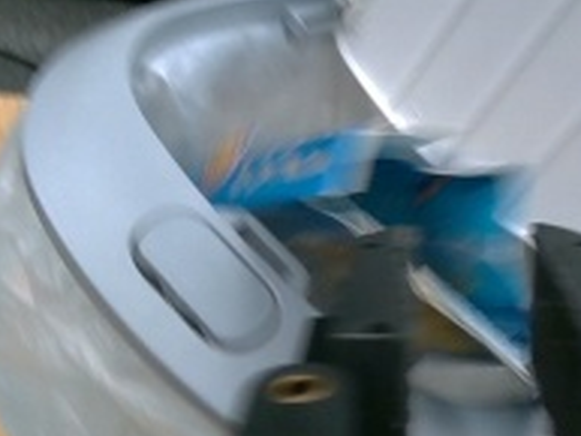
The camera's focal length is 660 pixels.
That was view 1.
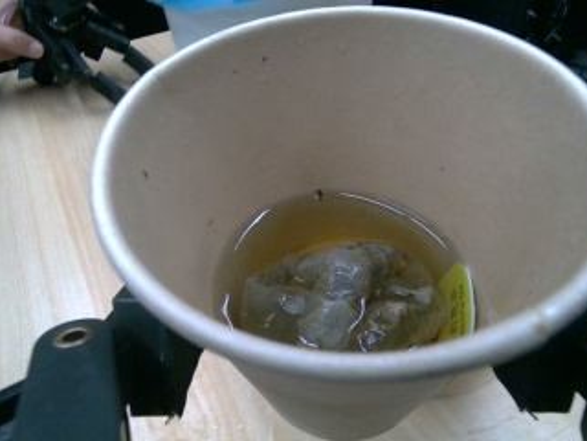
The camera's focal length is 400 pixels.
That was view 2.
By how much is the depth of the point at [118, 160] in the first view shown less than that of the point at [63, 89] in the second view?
0.323 meters

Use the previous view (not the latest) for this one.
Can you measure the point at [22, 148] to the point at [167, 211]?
0.040 meters

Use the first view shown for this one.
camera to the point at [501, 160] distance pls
0.261 meters

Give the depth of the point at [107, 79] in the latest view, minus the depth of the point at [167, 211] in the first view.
0.272 meters

